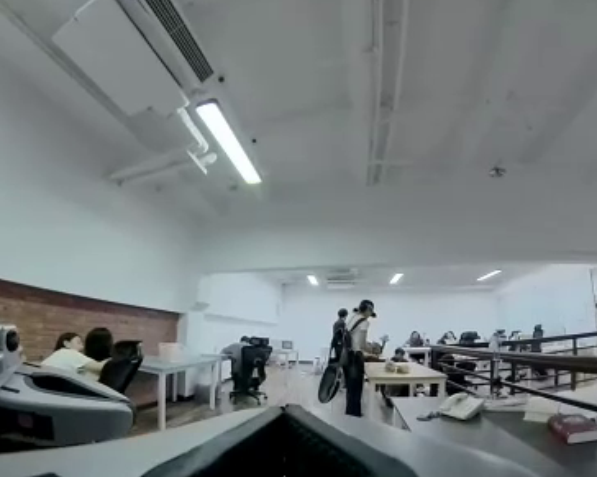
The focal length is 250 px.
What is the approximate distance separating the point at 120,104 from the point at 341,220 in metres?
3.056

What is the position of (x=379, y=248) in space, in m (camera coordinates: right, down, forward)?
(1.172, 0.122, 3.514)

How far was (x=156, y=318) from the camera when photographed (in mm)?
3190

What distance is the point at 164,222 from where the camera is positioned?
3.492 m

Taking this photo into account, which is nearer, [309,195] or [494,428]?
[494,428]

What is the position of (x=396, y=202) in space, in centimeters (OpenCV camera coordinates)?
(148.1, -57.6, 371.0)

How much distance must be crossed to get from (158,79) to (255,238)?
2.683 metres

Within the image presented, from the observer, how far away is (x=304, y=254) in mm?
3660

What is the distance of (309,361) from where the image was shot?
5709 millimetres

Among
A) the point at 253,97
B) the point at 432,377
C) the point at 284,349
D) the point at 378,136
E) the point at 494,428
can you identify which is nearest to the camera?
the point at 494,428

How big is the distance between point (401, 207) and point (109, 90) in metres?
3.711

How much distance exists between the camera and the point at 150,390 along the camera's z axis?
2736 mm

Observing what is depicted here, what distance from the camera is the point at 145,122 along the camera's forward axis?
96.58 inches

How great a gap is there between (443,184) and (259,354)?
3979 millimetres

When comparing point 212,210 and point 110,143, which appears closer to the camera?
point 110,143

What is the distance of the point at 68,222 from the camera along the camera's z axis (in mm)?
2037

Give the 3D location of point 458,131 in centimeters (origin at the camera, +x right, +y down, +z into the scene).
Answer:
(203.7, -143.1, 287.8)

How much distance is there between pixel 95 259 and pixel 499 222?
5.463 meters

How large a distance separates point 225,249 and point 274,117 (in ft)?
7.211

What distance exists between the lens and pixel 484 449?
1.861ft

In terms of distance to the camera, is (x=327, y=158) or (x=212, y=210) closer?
(x=327, y=158)

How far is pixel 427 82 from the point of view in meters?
2.320

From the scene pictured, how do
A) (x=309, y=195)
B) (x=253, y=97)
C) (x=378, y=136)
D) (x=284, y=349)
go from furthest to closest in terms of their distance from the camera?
1. (x=284, y=349)
2. (x=309, y=195)
3. (x=378, y=136)
4. (x=253, y=97)
